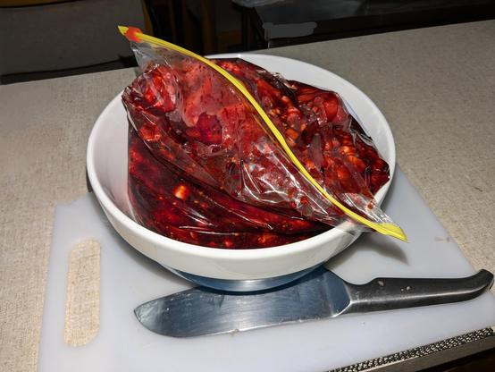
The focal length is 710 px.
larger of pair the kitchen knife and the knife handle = The kitchen knife.
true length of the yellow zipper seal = 287 millimeters.
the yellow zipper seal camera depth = 575 millimeters.
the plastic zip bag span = 260 millimeters.
